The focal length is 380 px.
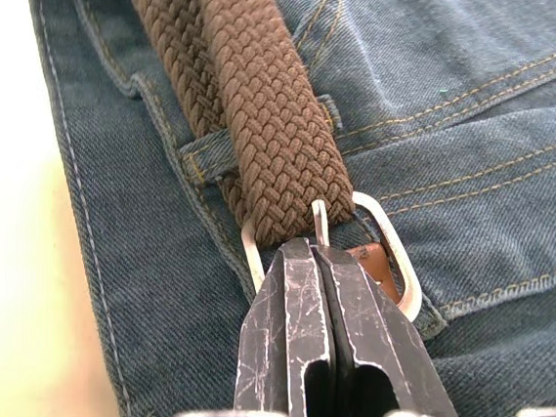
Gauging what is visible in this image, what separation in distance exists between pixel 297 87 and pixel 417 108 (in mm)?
49

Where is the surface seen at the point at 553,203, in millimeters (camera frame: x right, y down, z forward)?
(86, -2, 116)

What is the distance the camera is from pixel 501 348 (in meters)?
0.10

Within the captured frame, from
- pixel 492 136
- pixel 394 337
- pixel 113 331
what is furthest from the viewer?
pixel 492 136

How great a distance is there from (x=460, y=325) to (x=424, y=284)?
1.4 centimetres

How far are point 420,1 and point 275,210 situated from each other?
0.391 ft

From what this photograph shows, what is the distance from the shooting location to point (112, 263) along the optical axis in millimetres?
109

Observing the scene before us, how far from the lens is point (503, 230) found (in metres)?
0.11

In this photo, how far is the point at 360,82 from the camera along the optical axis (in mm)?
128

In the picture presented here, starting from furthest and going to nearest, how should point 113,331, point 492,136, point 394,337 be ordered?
point 492,136 > point 113,331 > point 394,337

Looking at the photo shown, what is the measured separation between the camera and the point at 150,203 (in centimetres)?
11.9

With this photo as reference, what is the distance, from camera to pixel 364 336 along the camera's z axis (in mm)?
61

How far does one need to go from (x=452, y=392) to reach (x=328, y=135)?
73 mm

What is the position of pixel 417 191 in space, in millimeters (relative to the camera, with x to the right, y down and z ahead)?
(43, -5, 117)

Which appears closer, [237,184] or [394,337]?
[394,337]

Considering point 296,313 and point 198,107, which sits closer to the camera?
point 296,313

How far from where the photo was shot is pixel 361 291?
7.1 centimetres

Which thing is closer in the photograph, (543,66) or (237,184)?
(237,184)

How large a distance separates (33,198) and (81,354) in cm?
5.4

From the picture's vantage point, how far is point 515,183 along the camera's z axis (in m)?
0.12

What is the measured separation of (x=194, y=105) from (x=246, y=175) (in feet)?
0.10

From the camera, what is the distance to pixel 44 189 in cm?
12.8

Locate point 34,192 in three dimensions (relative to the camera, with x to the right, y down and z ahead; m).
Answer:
(-0.080, -0.005, 0.127)
